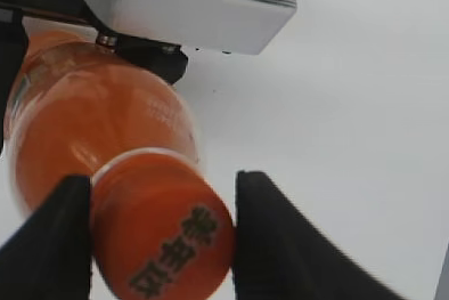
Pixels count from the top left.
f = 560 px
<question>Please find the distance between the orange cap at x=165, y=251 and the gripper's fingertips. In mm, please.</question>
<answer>12</answer>
